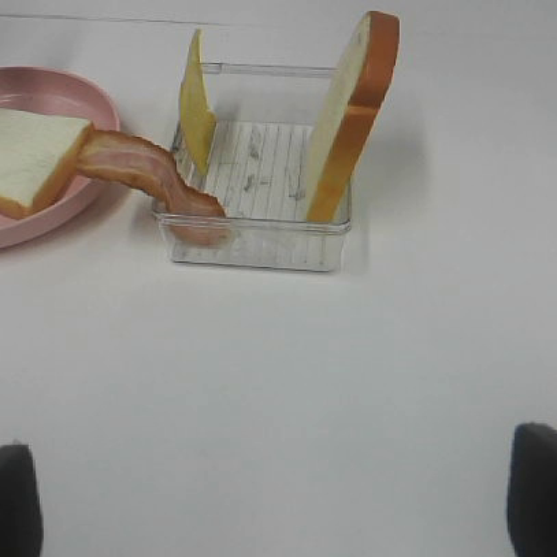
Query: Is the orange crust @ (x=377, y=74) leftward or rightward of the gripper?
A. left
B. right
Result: B
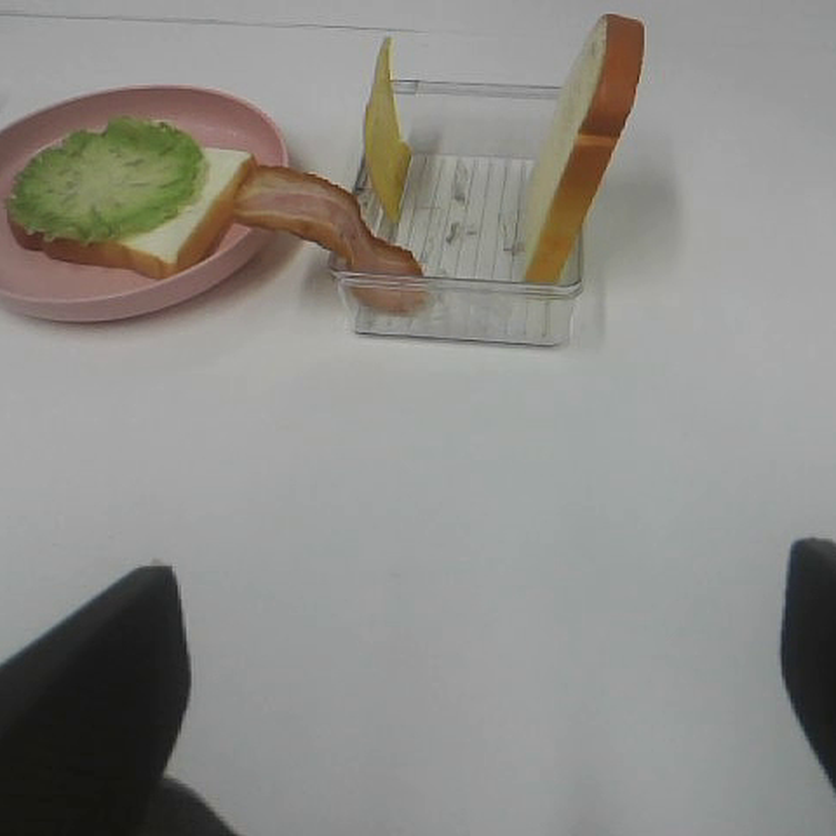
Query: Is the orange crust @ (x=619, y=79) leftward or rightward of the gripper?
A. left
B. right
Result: B
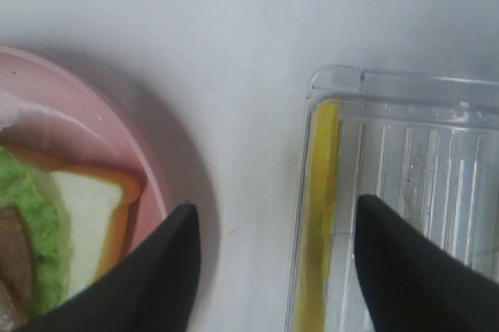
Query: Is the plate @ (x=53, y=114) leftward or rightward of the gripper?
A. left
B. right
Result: A
